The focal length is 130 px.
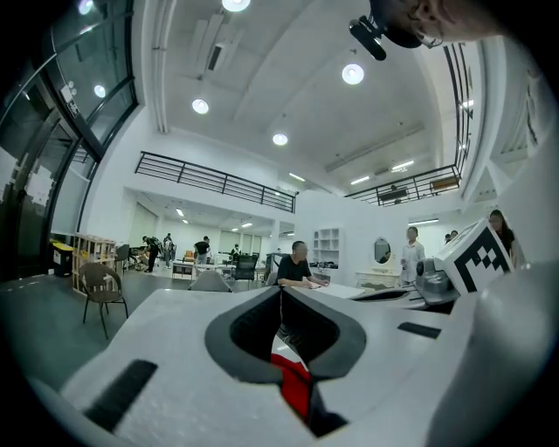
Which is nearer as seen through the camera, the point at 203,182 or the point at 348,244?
the point at 348,244

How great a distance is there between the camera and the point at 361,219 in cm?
313.1

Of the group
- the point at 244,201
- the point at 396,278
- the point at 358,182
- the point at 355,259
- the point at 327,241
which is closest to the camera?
the point at 396,278

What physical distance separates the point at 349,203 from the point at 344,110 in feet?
11.46

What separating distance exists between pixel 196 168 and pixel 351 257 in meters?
5.47

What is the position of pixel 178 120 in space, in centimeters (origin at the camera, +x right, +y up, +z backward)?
(-350.5, 356.0, -322.3)

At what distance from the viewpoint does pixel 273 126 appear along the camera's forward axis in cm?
460.0

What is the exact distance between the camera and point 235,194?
4571 mm

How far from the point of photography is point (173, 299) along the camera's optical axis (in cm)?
66.5

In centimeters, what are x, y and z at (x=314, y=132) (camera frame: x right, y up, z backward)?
(146.3, 374.7, -472.3)

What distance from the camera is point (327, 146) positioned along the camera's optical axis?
5.34 metres

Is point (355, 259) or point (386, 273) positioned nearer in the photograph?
point (386, 273)

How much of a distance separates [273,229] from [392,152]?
657.4 centimetres

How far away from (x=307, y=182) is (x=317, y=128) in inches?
112.17

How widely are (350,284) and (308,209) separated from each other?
2.82m

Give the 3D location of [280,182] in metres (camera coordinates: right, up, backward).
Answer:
(0.074, 2.075, -6.658)

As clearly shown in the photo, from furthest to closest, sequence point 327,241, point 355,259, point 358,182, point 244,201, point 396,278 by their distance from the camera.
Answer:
point 358,182 → point 244,201 → point 327,241 → point 355,259 → point 396,278

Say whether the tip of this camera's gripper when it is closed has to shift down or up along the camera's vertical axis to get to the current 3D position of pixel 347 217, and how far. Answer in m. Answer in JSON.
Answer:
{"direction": "up", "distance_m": 0.195}

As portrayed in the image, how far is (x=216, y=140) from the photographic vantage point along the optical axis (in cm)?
424.6

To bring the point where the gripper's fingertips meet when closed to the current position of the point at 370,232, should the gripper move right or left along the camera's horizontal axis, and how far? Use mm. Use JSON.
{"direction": "right", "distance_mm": 2239}

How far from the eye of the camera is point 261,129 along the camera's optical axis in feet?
15.61

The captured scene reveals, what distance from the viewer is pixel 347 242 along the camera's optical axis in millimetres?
3274

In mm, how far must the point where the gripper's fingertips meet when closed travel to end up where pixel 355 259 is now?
3547

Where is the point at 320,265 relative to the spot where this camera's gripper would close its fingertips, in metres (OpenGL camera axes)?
(1.098, -1.117, -3.295)

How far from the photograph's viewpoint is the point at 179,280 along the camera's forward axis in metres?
3.20

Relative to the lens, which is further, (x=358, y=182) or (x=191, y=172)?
(x=358, y=182)

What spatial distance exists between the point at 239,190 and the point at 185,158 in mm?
2261
